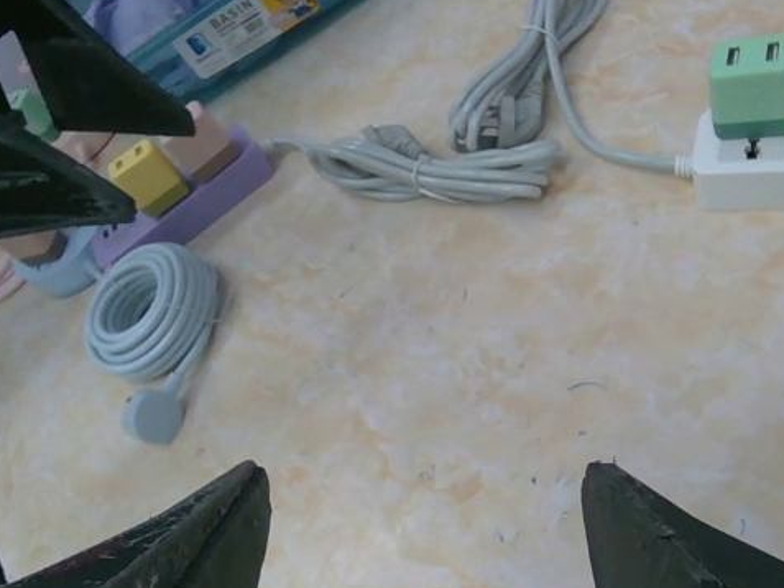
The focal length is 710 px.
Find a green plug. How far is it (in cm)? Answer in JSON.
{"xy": [755, 79], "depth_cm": 34.4}
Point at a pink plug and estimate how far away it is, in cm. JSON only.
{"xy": [204, 151], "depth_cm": 54.5}
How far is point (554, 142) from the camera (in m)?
0.438
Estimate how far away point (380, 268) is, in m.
0.485
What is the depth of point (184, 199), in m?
0.562
